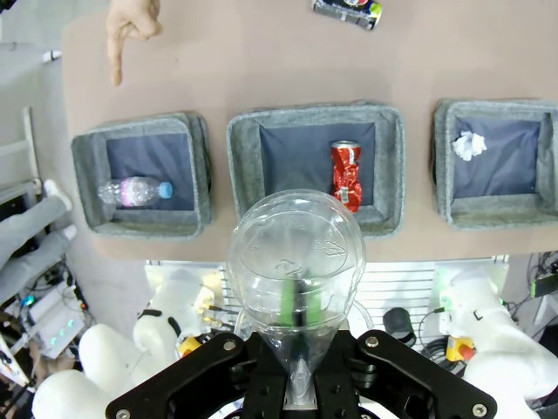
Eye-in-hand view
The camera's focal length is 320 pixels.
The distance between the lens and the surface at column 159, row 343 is 637 mm.
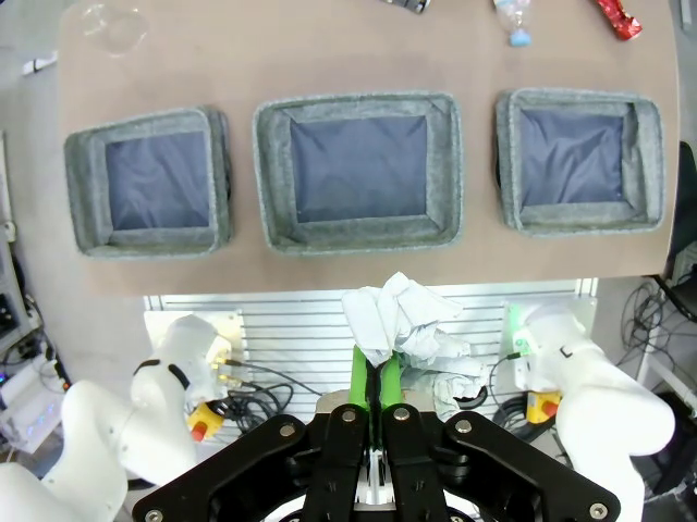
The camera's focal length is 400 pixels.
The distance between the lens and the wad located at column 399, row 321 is 136 mm.
